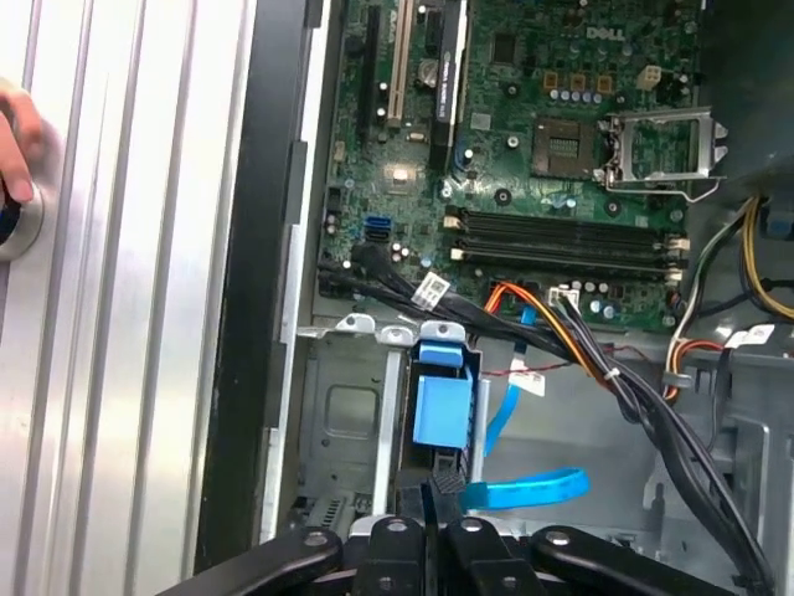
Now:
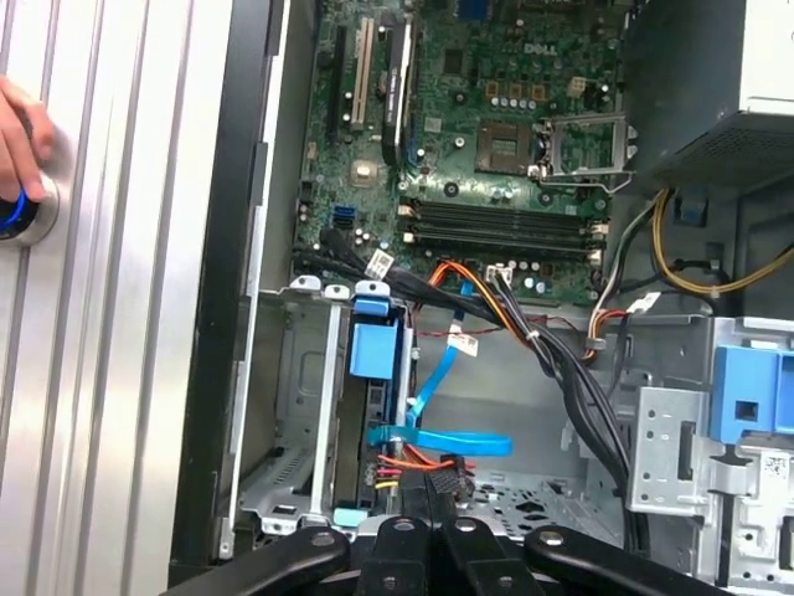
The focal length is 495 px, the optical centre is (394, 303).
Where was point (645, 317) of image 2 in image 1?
[754, 356]
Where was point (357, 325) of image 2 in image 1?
[423, 378]
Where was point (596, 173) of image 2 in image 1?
[673, 178]
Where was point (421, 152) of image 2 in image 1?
[469, 153]
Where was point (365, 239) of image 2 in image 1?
[403, 255]
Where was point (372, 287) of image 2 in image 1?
[442, 330]
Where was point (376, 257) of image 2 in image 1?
[427, 282]
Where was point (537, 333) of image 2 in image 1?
[618, 371]
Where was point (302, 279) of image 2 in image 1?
[350, 319]
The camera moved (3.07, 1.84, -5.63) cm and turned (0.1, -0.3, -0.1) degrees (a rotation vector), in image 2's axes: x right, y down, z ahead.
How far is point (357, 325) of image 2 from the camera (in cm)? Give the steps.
In image 1: (423, 378)
Lens distortion: small
Without the rotation = (423, 378) rotated by (-0.1, 0.3, 0.1) degrees = (425, 379)
Disparity in x = 425 − 357 = 68 px
Pixels from centre = 425 − 394 = 31 px
Depth = (focal length × move right − pixels from centre × move ahead) ÷ disparity = (495 × 3.07 − 31 × (-5.63)) ÷ 68 = (1519.65 − (-174.53)) ÷ 68 = 1694.18 ÷ 68 = 24.9 cm
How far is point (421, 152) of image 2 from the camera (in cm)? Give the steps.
In image 1: (469, 153)
Lens distortion: small
Without the rotation = (469, 153) rotated by (-0.1, 0.3, 0.1) degrees = (472, 154)
Disparity in x = 472 − 421 = 51 px
Pixels from centre = 472 − 394 = 78 px
Depth = (focal length × move right − pixels from centre × move ahead) ÷ disparity = (495 × 3.07 − 78 × (-5.63)) ÷ 51 = (1519.65 − (-439.14)) ÷ 51 = 1958.79 ÷ 51 = 38.4 cm
